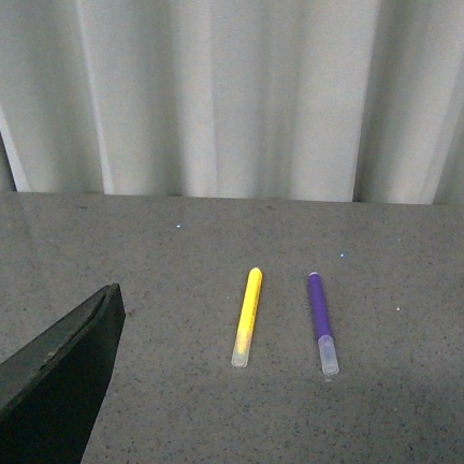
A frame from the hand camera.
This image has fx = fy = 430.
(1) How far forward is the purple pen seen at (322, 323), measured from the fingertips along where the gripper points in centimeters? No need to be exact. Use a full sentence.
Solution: Measured along the approach axis, the fingertips are short of the purple pen seen at (322, 323) by 24 cm.
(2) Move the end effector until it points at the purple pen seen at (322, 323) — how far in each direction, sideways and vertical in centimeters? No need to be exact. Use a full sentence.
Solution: Aiming the tool tip at the purple pen seen at (322, 323) without moving forward requires 6 cm right and 25 cm down.
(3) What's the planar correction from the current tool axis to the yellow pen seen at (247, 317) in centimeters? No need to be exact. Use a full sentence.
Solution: The alignment correction needed for the yellow pen seen at (247, 317) in the gripper's frame is 2 cm left and 25 cm down.
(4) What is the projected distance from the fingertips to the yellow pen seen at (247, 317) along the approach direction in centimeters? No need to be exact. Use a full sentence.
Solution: Along where the gripper points, the separation between its tips and the yellow pen seen at (247, 317) is 25 cm.
